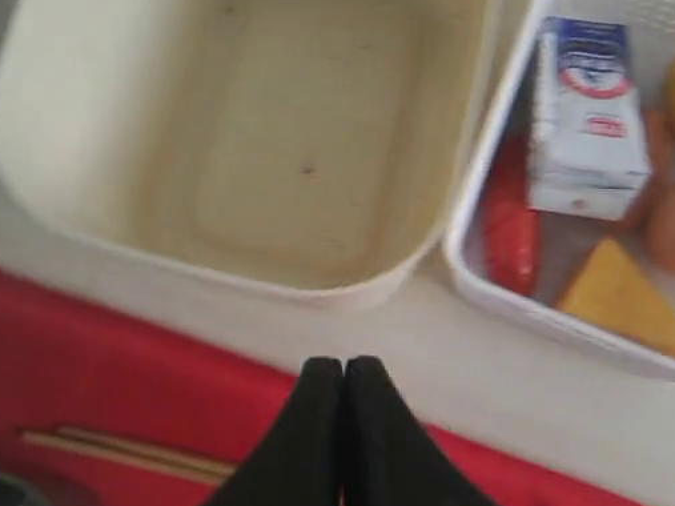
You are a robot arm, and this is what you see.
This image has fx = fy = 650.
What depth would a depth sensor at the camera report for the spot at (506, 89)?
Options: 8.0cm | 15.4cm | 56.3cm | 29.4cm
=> 29.4cm
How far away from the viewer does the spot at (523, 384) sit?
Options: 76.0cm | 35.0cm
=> 35.0cm
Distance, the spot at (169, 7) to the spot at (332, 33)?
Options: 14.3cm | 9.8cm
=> 9.8cm
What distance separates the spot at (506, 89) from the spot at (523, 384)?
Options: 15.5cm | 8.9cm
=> 15.5cm
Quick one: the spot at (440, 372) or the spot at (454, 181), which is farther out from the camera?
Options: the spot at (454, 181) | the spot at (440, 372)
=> the spot at (440, 372)
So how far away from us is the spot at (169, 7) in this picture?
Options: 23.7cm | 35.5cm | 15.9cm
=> 35.5cm
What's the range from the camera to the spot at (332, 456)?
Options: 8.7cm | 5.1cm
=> 8.7cm
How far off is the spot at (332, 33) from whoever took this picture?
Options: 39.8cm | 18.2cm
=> 39.8cm
